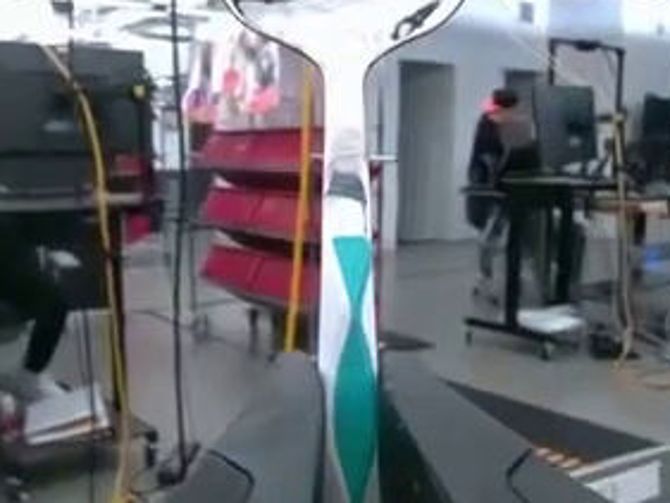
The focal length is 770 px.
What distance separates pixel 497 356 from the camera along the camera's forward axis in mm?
3881

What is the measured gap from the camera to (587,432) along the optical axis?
298.3cm

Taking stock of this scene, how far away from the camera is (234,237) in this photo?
4.076 metres

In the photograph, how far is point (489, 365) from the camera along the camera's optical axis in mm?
3752

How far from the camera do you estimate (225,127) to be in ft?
12.977

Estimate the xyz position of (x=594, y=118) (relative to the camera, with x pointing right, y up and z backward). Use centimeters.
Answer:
(130.5, 67.5, -398.1)

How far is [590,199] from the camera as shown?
3.990 m

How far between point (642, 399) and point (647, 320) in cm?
97.1

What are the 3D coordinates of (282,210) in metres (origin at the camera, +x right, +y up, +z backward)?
(-0.252, 0.191, -3.643)

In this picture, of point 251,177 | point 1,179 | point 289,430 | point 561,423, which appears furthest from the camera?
point 251,177

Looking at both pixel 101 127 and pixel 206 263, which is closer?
pixel 101 127

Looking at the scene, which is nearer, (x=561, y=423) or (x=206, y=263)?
(x=561, y=423)

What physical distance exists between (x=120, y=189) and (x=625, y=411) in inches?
85.40

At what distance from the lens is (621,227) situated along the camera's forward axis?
13.123 ft

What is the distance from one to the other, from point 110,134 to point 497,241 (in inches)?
95.83

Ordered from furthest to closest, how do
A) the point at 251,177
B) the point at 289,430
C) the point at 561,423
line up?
1. the point at 251,177
2. the point at 561,423
3. the point at 289,430

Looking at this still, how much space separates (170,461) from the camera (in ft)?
8.673

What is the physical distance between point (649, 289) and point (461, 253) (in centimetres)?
150.9

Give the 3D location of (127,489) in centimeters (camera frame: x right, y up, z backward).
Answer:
(-67.3, -77.1, -245.5)

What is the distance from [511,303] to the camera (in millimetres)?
4103

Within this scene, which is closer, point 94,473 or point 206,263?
point 94,473

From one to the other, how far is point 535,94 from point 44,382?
2.608m

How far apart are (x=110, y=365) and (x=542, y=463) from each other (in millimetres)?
2866
